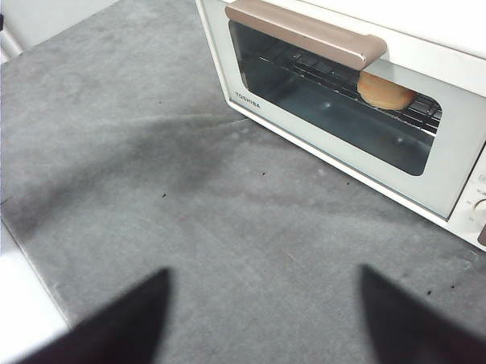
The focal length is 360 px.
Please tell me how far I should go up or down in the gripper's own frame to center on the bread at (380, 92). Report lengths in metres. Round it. It's 0.04 m up.
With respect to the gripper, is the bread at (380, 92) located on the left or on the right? Right, I think.
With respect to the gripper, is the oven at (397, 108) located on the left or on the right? Right, I think.
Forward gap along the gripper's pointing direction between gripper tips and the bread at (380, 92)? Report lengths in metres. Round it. About 0.24 m along the axis.
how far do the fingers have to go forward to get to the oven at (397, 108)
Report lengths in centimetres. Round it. 24 cm ahead.
